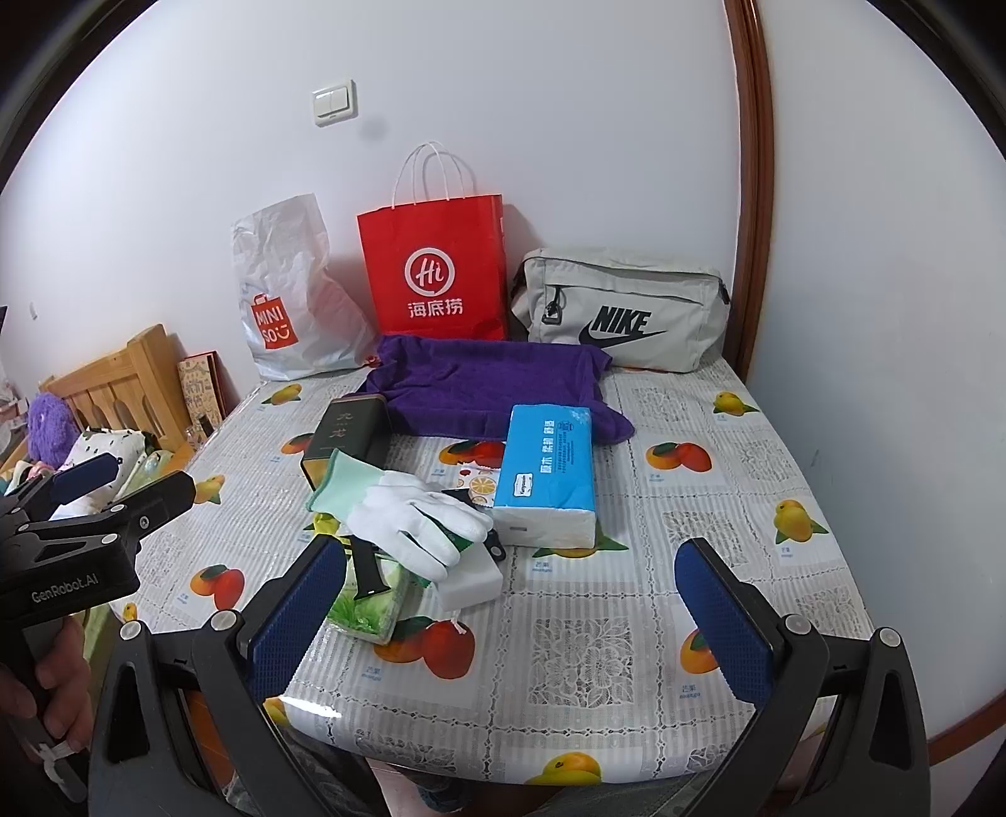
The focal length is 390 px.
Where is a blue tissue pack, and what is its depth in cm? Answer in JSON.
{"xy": [542, 506], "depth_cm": 31.9}
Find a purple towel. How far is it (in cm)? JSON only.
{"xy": [463, 389], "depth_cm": 57.5}
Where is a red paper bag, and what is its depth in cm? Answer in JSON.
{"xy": [434, 259], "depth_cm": 58.3}
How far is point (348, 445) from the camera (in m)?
0.387
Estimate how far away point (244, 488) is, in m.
0.423
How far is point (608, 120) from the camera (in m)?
0.526
